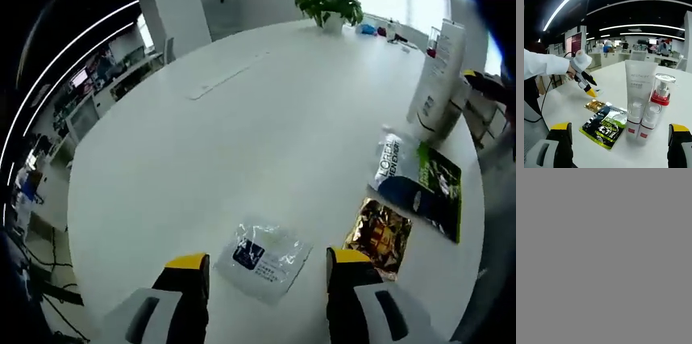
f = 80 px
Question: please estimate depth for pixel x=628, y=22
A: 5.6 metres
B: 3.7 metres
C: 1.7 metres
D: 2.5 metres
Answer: B: 3.7 metres

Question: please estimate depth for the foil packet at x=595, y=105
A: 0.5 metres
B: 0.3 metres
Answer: B: 0.3 metres

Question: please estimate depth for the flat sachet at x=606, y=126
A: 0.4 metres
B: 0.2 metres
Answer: B: 0.2 metres

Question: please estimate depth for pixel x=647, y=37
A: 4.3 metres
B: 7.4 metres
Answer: A: 4.3 metres

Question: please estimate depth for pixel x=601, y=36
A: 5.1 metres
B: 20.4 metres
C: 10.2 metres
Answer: A: 5.1 metres

